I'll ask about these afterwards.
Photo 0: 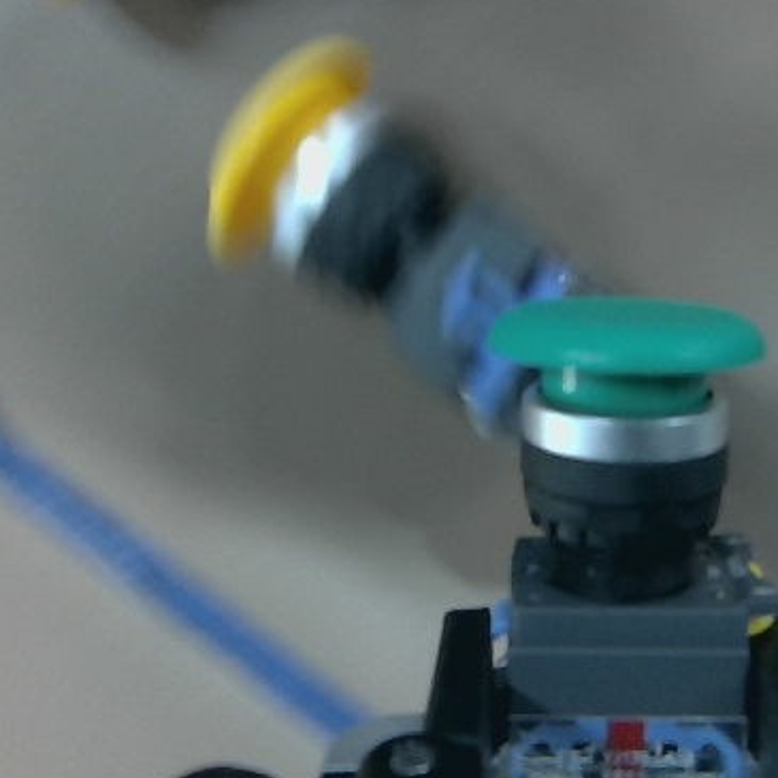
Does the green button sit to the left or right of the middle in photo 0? Right.
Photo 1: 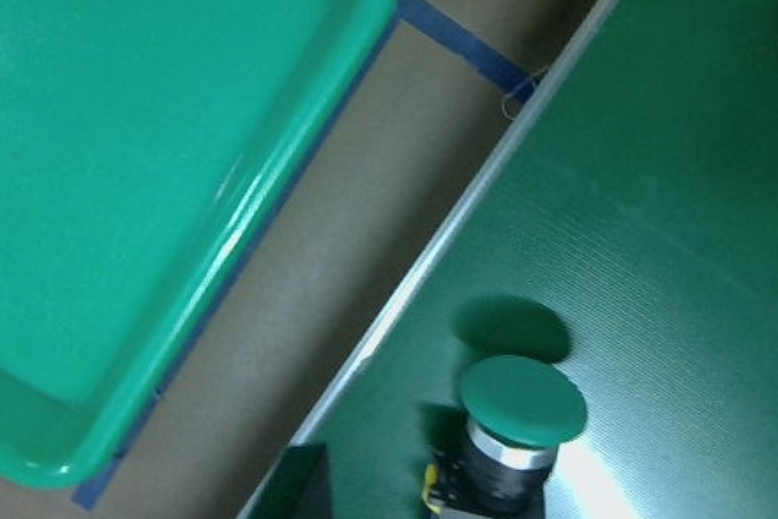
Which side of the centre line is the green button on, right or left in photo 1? Right.
